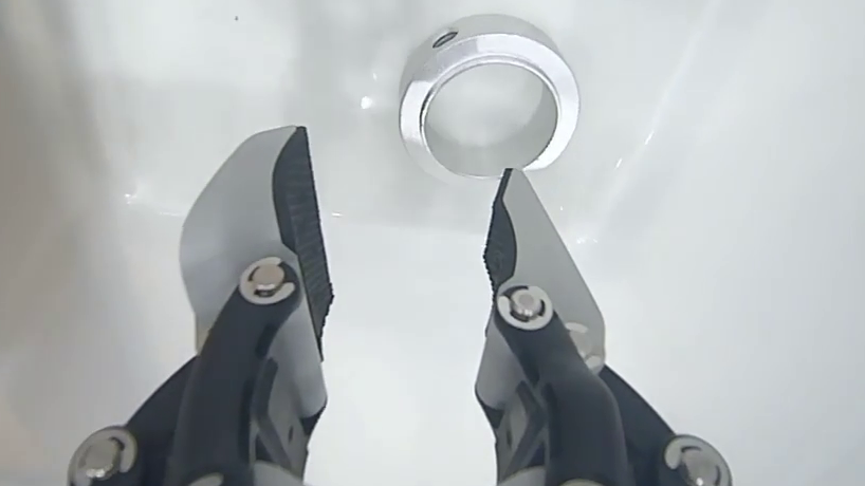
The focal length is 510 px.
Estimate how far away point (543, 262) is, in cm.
10.4
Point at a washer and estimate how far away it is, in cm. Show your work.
Pixel: (474, 42)
Opposite edges: (400, 96), (578, 96)
Apparent span = 578 - 400 = 178 px
Real span ~ 4.8 cm
Distance from the camera = focal length * real span / apparent span = 510 * 4.8 / 178 = 13.8 cm
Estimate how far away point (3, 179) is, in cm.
12.8
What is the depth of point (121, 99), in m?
0.150
